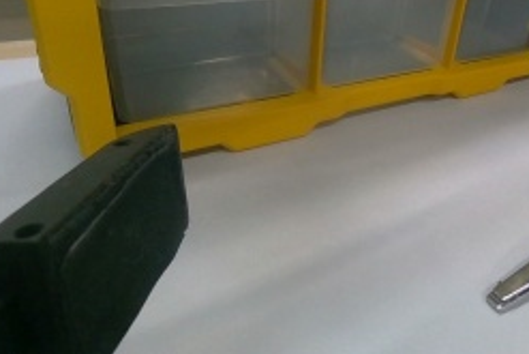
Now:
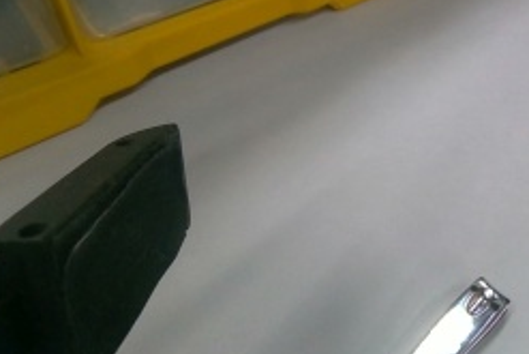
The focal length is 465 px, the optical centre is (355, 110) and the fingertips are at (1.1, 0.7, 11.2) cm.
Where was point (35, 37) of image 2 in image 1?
[284, 81]
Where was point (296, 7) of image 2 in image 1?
[433, 90]
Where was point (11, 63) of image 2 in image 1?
[274, 93]
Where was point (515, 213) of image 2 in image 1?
out of view
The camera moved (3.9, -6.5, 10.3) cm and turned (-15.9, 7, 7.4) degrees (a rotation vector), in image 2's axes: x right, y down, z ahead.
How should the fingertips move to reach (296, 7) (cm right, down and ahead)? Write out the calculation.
Match in image 1: (433, 90)
Lens distortion: small
Corrected for the turn = (433, 90) rotated by (15.9, -7, -7.4) degrees = (366, -50)
Parallax in x = 366 − 296 = 70 px
Pixels from centre = 366 − 355 = 11 px
Depth = (focal length × move right − pixels from centre × move ahead) / parallax = (465 × 3.9 − 11 × 10.3) / 70 = (1813.5 − 113.3) / 70 = 1700.2 / 70 = 24.3 cm
Right of the camera = (x − centre x) × depth / focal length = (296 − 355) × 24.3 / 465 = -3.1 cm
Down from the camera = (y − centre y) × depth / focal length = (7 − 110) × 24.3 / 465 = -5.4 cm
Offset = (right, down, depth) − fingertips = (-3.1, -5.4, 24.3) − (1.1, 0.7, 11.2) = (-4.2, -6.1, 13.1) cm
Would the fingertips close on that exact spot? no
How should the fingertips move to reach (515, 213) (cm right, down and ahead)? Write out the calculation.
Match in image 1: out of view, so can't triangulate
Depth ≈ 17.3 cm
Right of the camera = (x − centre x) × depth / focal length = (515 − 355) × 17.3 / 465 = 6.0 cm
Down from the camera = (y − centre y) × depth / focal length = (213 − 110) × 17.3 / 465 = 3.8 cm
Offset = (right, down, depth) − fingertips = (6.0, 3.8, 17.3) − (1.1, 0.7, 11.2) = (4.9, 3.1, 6.1) cm
Would the fingertips close on that exact spot? no
